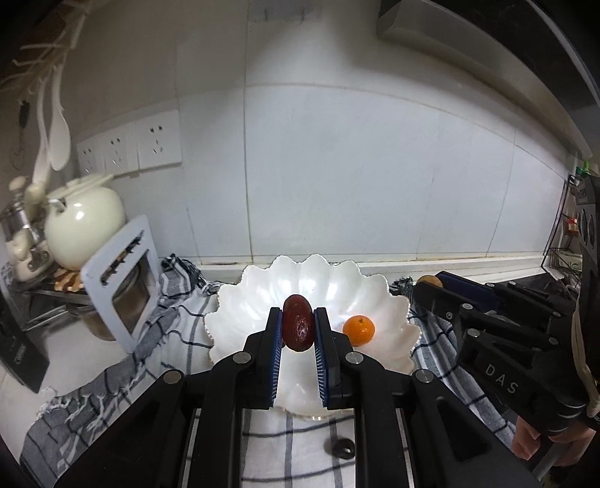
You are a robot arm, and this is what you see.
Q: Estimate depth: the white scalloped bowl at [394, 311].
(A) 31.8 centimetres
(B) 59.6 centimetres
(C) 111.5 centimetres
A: (A) 31.8 centimetres
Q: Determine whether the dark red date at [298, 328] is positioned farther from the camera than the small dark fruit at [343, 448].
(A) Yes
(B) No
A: (B) No
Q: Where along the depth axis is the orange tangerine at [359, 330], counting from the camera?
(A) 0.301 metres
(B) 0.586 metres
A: (A) 0.301 metres
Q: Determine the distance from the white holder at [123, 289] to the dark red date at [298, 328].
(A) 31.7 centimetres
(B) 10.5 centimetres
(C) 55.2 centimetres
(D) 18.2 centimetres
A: (A) 31.7 centimetres
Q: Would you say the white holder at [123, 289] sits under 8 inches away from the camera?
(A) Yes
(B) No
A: (B) No
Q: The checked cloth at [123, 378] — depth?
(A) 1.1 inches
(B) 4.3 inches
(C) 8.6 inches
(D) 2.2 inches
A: (C) 8.6 inches
